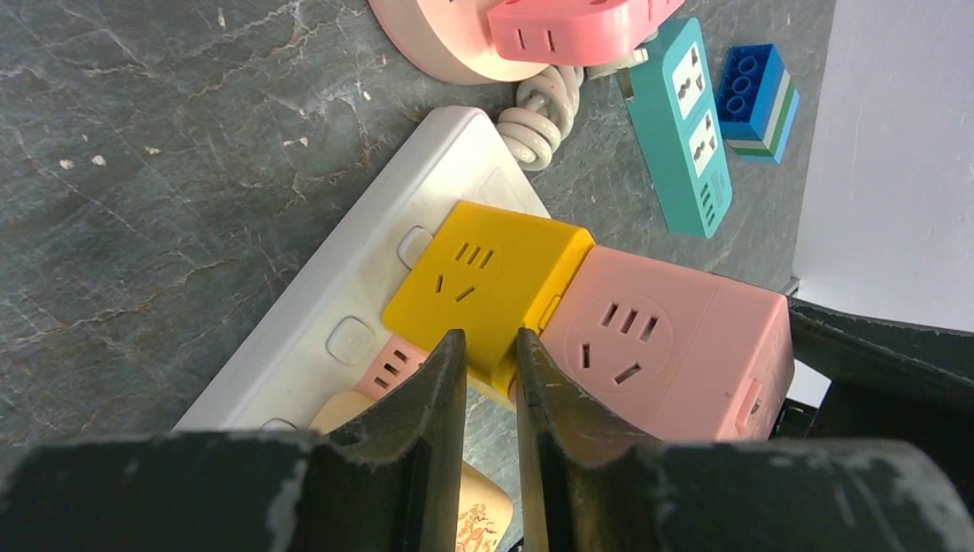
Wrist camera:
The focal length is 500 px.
<question>If I poke the pink plug at (667, 336) on its left side, will it slide toward the centre of the photo? Format: JSON</question>
<answer>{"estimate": "no"}</answer>
<question>If you listed the objects in the order a Hebrew reader scans a line, which comes last, the pink plug at (667, 336) or the yellow cube at (488, 281)? Format: JSON</question>
<answer>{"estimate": "the yellow cube"}</answer>
